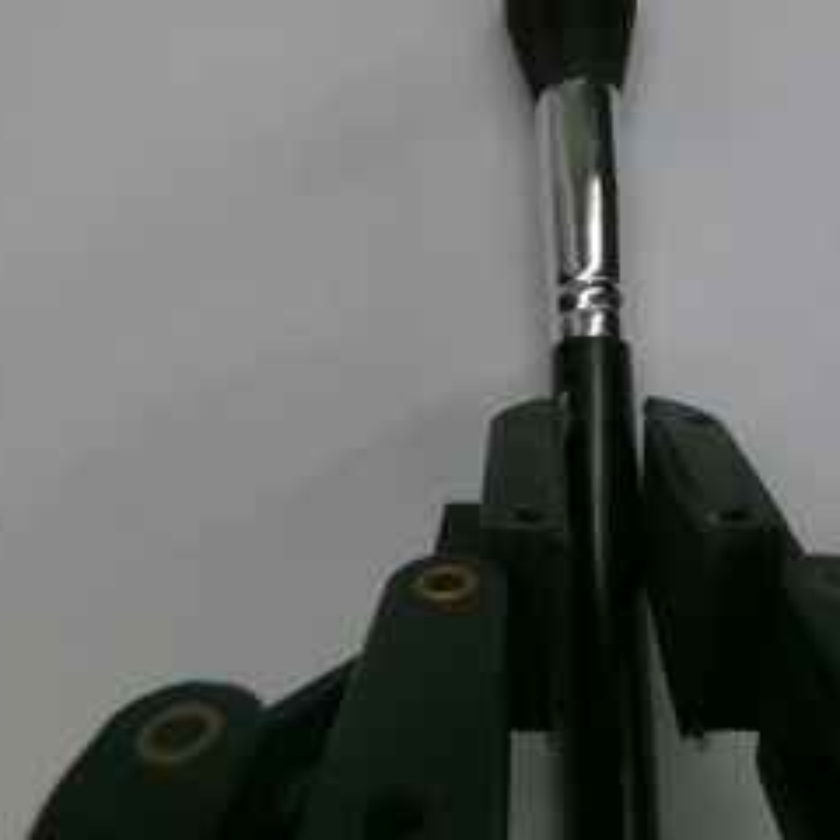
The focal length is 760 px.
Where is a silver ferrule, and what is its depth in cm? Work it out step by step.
Location: (579, 99)
Endpoints: (545, 208), (619, 207)
Apparent span = √((619 - 545)² + (208 - 207)²) = 74 px
Actual span ≈ 1.0 cm
Depth = focal length · actual span / apparent span = 760 · 1.0 / 74 = 10.3 cm
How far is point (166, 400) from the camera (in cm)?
11.8
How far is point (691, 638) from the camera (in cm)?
7.6
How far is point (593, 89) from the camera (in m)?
0.109
